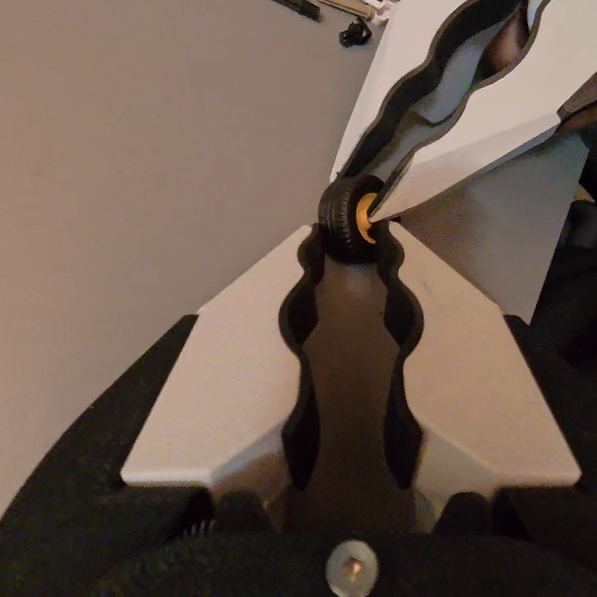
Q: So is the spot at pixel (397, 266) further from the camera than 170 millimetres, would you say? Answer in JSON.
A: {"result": false}
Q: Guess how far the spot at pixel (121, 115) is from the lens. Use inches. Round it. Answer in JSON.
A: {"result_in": 6}
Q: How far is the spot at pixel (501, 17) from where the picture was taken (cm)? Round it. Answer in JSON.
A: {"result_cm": 13}
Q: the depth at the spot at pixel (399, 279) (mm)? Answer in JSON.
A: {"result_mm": 103}
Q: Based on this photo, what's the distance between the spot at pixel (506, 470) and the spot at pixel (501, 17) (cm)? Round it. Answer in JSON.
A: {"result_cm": 14}
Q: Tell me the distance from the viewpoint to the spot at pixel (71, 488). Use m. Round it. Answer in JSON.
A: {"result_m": 0.07}
